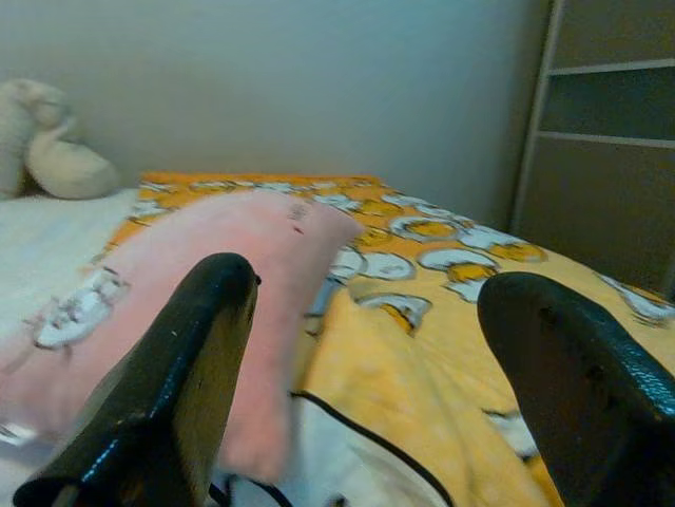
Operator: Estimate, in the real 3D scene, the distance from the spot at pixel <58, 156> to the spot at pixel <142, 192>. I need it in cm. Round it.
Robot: 22 cm
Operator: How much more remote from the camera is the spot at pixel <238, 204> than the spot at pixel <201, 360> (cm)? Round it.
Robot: 38 cm
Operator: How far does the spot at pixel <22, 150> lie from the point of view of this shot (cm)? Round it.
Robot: 110 cm
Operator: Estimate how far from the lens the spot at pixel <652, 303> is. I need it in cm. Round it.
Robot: 63 cm
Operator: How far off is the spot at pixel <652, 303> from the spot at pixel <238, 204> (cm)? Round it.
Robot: 61 cm
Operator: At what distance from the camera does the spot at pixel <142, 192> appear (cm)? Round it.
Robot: 117 cm
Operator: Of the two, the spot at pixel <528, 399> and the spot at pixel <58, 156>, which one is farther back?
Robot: The spot at pixel <58, 156>
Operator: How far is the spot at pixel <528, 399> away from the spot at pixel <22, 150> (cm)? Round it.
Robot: 135 cm
